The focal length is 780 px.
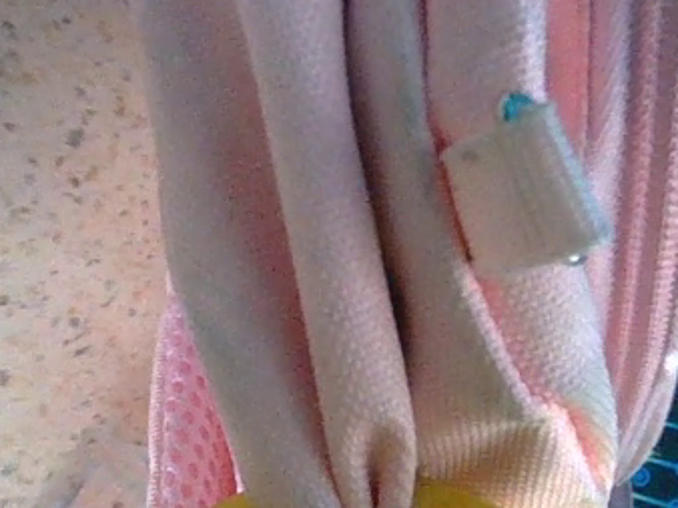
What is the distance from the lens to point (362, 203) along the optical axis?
2.80 inches

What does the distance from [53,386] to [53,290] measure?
2.3 centimetres

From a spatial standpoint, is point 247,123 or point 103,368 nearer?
point 247,123

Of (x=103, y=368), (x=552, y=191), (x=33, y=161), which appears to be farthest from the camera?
(x=103, y=368)

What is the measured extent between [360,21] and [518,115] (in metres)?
0.017

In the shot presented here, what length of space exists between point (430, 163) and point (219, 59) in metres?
0.022

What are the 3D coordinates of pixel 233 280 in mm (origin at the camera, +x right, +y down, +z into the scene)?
(-10, 2, 74)

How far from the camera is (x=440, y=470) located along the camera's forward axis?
8.2cm

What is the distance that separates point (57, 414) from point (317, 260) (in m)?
0.137

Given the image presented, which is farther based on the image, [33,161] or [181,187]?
[33,161]

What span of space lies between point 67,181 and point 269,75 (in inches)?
4.69

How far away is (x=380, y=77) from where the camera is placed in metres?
0.072

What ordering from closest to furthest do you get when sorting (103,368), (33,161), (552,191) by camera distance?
(552,191)
(33,161)
(103,368)

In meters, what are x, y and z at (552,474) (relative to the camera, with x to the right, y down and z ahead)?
(0.022, 0.023, 0.081)

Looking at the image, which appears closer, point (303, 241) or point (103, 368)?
point (303, 241)

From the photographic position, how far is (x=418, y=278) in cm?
7.6

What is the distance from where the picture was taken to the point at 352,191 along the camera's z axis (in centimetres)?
7.0

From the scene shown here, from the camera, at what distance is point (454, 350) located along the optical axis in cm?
7.6

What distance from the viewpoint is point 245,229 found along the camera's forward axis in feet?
0.246

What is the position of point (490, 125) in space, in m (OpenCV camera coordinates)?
(0.014, -0.012, 0.071)

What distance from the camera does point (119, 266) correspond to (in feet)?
0.636

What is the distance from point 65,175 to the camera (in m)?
0.173

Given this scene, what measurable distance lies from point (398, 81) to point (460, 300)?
0.071 ft
